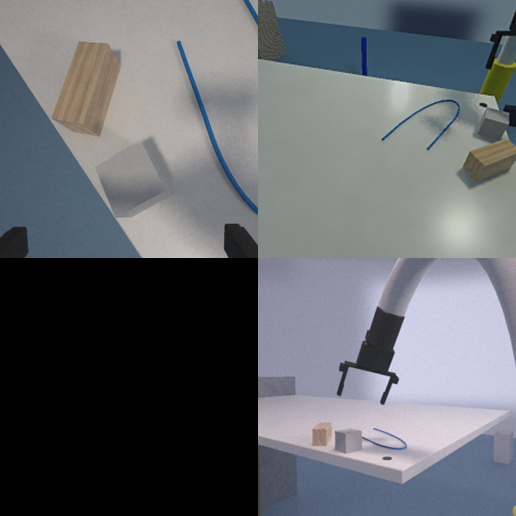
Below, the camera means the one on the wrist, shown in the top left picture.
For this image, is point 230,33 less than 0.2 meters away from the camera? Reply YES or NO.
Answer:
NO
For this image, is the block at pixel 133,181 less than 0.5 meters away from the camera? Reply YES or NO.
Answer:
YES
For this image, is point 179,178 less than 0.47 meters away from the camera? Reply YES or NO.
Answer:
YES
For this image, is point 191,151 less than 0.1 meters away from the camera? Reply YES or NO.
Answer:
NO
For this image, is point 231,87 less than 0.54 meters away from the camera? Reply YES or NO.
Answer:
YES
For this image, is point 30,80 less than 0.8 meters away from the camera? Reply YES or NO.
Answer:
YES
